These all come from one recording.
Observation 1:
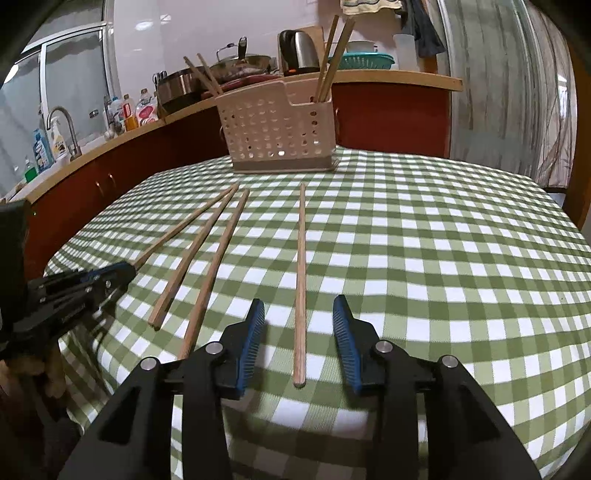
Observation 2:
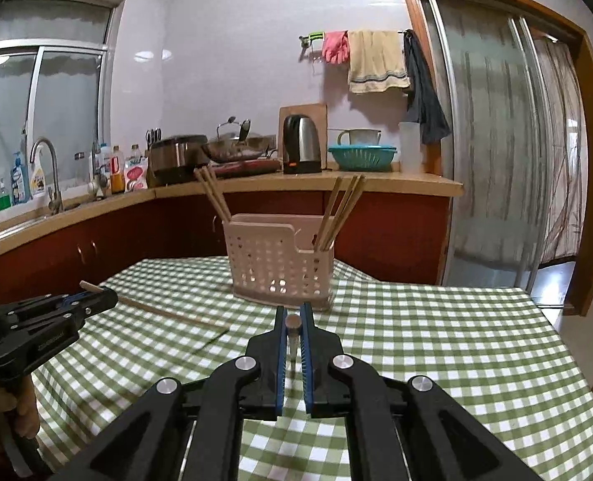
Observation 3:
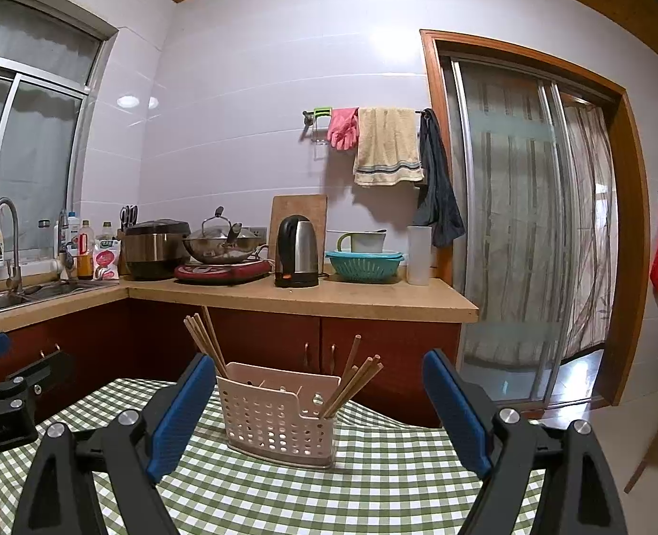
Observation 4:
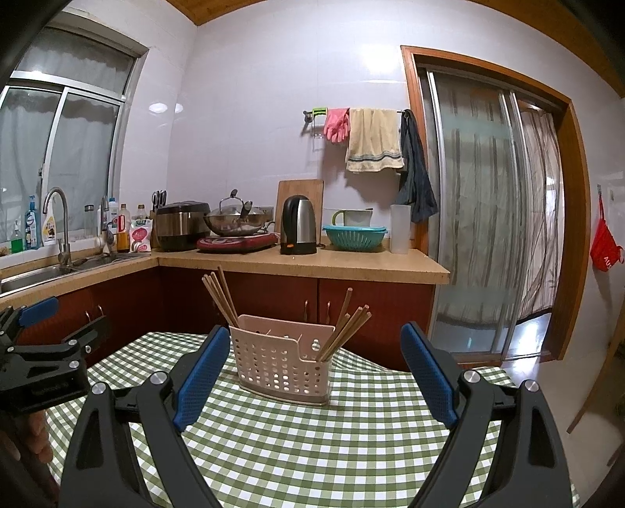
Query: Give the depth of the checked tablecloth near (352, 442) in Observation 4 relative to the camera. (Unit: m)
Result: 0.302 meters
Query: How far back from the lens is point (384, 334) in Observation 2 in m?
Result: 0.340 meters
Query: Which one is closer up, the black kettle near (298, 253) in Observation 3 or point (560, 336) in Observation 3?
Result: the black kettle near (298, 253) in Observation 3
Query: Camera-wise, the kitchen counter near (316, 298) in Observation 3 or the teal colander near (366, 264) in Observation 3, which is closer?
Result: the kitchen counter
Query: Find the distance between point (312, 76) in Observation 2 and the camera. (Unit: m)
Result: 1.146 meters
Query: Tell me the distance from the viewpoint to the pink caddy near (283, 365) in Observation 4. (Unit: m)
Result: 0.388 meters
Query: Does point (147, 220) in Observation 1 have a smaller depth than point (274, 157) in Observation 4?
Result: yep
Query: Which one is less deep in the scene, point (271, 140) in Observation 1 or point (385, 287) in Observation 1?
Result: point (385, 287) in Observation 1
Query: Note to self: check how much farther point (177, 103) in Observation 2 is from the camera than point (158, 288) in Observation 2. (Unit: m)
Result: 0.943 meters
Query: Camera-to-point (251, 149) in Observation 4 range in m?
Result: 1.316 meters
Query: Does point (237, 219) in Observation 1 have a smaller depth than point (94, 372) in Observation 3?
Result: yep
